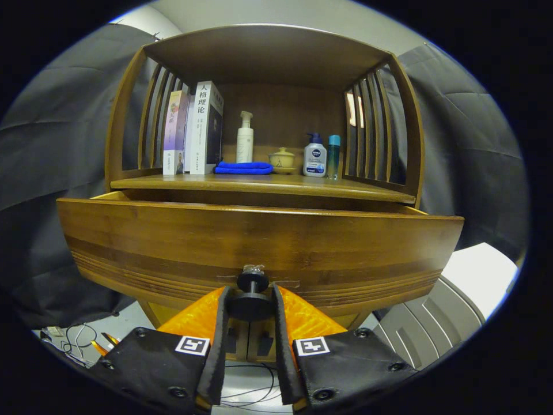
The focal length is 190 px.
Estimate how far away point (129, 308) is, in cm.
72.1
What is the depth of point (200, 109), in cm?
33.6
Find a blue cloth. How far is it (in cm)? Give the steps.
Pixel: (227, 168)
Opposite edges: (216, 167), (272, 169)
Size in pixels = sqrt((272 - 216)^2 + (169 - 167)^2) = 56 px
True size ≈ 12.8 cm
Depth = focal length * true size / size in pixels = 190 * 12.8 / 56 = 43.4 cm
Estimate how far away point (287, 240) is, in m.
0.15
